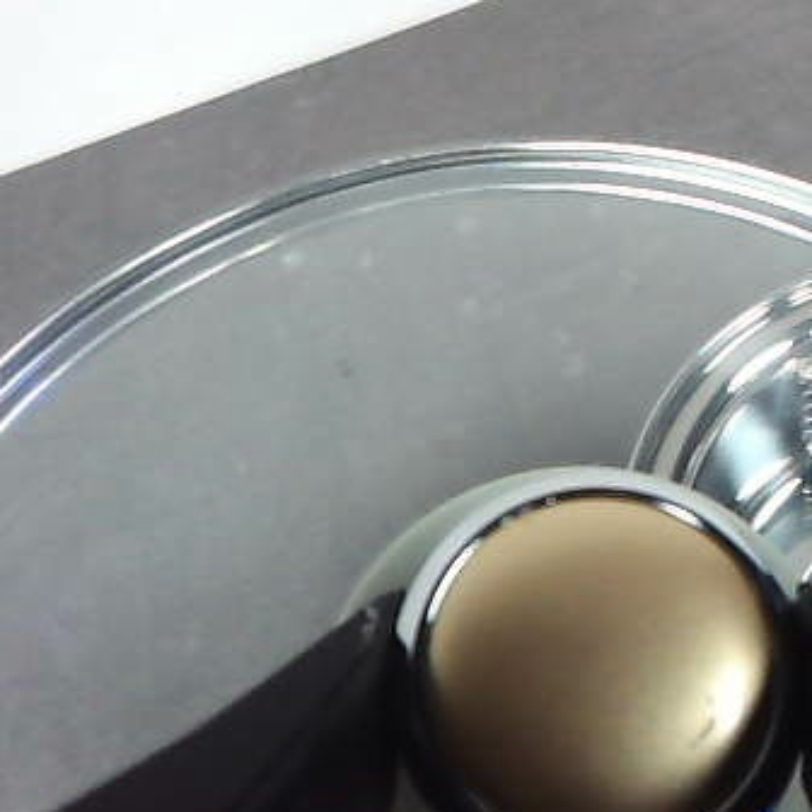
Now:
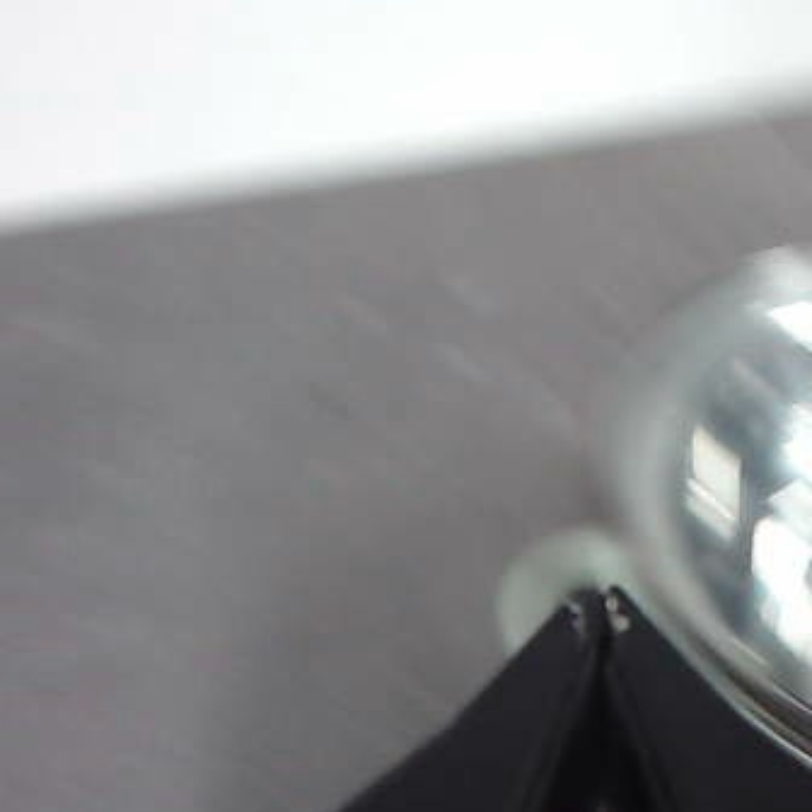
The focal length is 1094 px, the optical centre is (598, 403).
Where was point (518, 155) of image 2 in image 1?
[495, 35]
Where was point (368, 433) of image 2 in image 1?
[399, 407]
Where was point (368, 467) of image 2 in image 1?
[405, 447]
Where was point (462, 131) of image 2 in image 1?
[433, 12]
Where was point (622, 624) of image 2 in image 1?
on the gripper
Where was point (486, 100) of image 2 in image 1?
out of view
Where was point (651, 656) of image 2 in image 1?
on the gripper
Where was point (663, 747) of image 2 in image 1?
on the gripper
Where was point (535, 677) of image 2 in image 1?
on the gripper
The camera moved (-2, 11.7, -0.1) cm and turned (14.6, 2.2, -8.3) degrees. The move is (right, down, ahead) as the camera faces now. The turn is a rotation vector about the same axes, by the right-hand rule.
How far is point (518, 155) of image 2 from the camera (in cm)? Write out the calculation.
Match in image 1: (495, 35)
Lens distortion: small
With the camera's turn undone = (495, 35) rotated by (-14.6, -2.2, 8.3) degrees = (491, 312)
Shift in y = 312 − 155 = 157 px
Pixels from centre = 312 − 403 = -91 px
Depth = (focal length × move down − pixels from centre × move ahead) ÷ shift = (1094 × 11.7 − (-91) × (-0.1)) ÷ 157 = (12799.8 − 9.1) ÷ 157 = 12790.7 ÷ 157 = 81.5 cm
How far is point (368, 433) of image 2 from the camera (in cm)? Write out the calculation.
Match in image 1: (399, 407)
Lens distortion: small
With the camera's turn undone = (399, 407) rotated by (-14.6, -2.2, 8.3) degrees = (329, 659)
Shift in y = 659 − 433 = 226 px
Pixels from centre = 659 − 403 = 256 px
Depth = (focal length × move down − pixels from centre × move ahead) ÷ shift = (1094 × 11.7 − 256 × (-0.1)) ÷ 226 = (12799.8 − (-25.6)) ÷ 226 = 12825.4 ÷ 226 = 56.7 cm
